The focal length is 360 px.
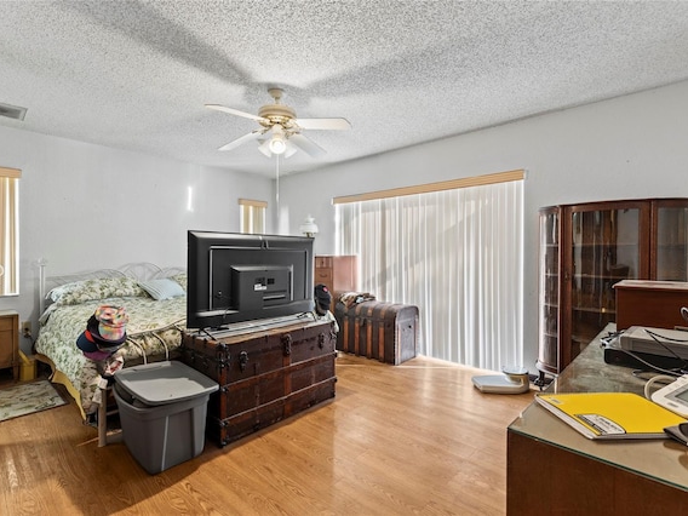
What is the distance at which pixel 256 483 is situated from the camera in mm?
1931

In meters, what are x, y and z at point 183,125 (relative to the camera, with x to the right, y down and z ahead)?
(-1.61, -1.33, 3.57)

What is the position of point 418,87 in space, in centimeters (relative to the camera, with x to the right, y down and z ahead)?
(57, -130, 273)

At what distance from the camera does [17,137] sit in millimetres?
3708

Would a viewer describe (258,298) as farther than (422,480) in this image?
Yes

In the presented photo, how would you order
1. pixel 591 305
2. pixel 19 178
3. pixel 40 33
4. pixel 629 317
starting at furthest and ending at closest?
pixel 19 178 → pixel 591 305 → pixel 40 33 → pixel 629 317

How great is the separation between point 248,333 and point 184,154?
10.2ft

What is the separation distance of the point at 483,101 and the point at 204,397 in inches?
120

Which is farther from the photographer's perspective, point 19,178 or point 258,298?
point 19,178

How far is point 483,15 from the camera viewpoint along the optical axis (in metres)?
1.88

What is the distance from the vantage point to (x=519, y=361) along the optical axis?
348 centimetres

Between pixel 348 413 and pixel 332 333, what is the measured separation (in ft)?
2.08

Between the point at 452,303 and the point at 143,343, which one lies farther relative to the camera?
the point at 452,303

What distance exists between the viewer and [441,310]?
407cm

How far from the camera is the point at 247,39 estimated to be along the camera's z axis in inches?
82.7

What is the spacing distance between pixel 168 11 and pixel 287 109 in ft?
2.85

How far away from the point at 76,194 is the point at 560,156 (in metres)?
5.09

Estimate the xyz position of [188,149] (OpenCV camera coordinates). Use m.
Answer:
(-1.92, -1.34, 4.40)

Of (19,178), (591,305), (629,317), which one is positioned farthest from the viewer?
(19,178)

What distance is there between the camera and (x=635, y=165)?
285 cm

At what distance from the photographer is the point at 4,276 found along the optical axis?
364cm

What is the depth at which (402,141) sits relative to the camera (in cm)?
405

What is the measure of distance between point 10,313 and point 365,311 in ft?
11.6
